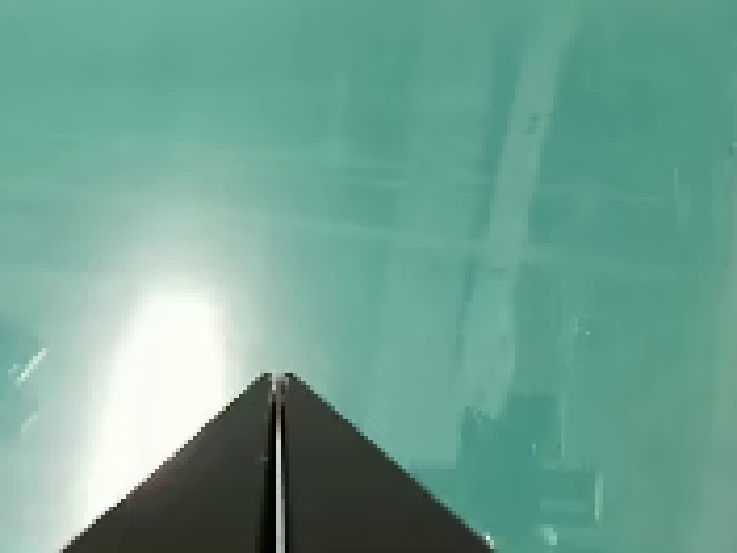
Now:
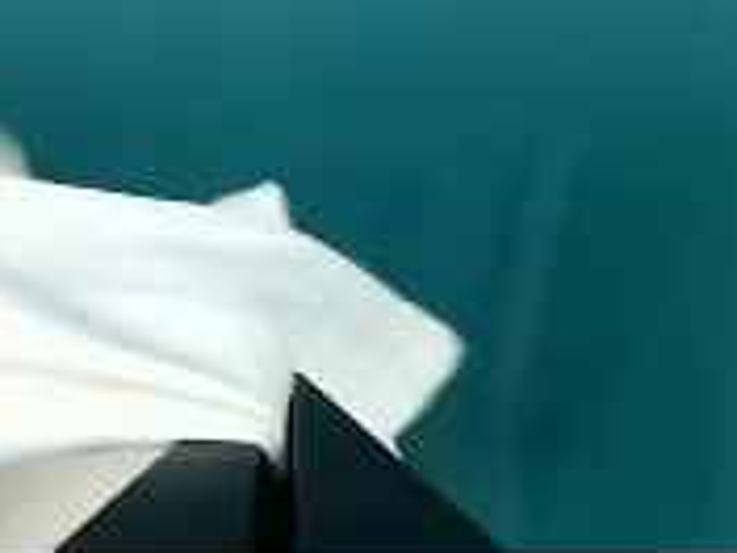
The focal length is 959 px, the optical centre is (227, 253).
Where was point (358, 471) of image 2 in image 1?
on the gripper
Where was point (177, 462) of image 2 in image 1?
on the gripper
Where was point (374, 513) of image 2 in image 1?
on the gripper
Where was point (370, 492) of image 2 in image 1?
on the gripper
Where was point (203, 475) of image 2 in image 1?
on the gripper
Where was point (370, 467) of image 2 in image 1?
on the gripper
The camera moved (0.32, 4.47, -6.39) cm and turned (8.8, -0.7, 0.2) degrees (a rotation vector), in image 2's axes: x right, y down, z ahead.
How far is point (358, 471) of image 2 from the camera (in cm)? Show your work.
Match in image 1: it moves with the camera, so can't triangulate
Estimated depth ≈ 12.6 cm
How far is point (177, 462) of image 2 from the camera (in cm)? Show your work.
Match in image 1: it moves with the camera, so can't triangulate
Estimated depth ≈ 13.0 cm
